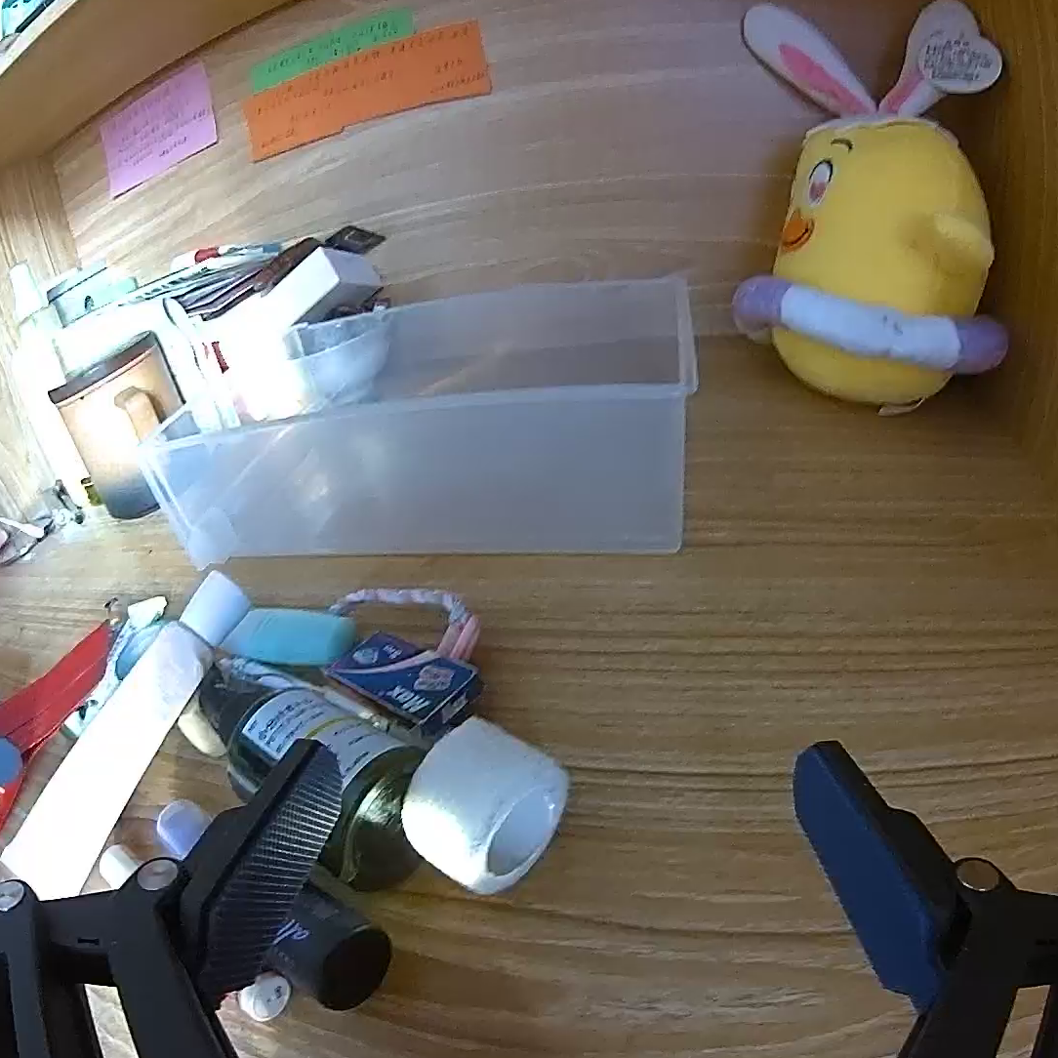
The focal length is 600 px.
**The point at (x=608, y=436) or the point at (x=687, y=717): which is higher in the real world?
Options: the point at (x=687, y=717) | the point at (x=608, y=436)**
the point at (x=608, y=436)

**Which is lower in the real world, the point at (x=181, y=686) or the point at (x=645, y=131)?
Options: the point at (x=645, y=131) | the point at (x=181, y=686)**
the point at (x=181, y=686)

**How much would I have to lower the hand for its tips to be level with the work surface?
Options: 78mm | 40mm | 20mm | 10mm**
40mm

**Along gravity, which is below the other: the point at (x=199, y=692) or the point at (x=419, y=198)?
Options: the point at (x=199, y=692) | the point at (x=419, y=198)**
the point at (x=199, y=692)

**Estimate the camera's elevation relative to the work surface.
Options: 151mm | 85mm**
151mm

